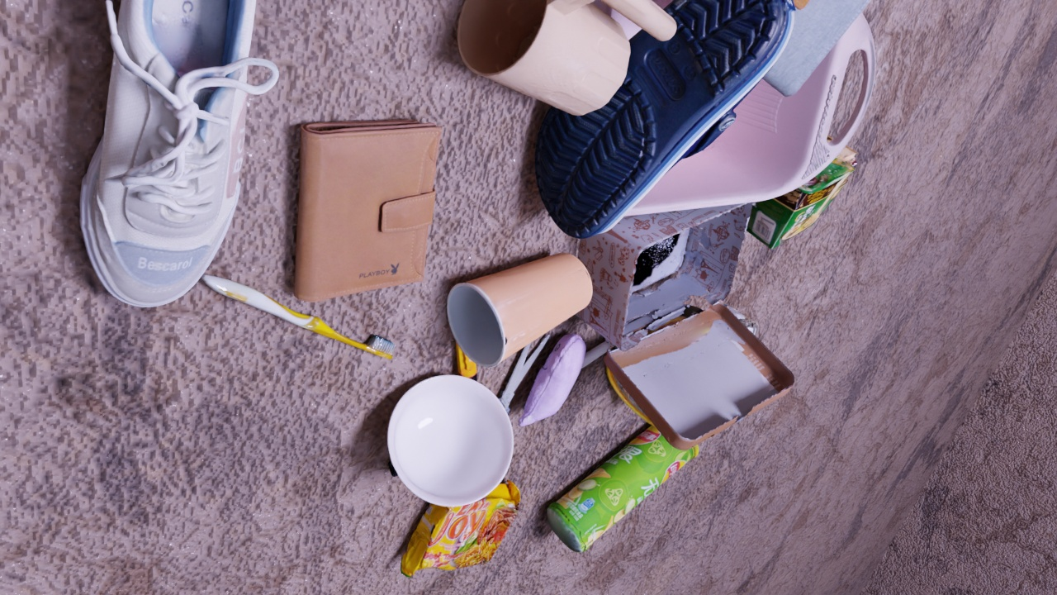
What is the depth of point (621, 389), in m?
0.83
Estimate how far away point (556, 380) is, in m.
0.79
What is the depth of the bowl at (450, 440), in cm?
70.8
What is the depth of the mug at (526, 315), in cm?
69.1
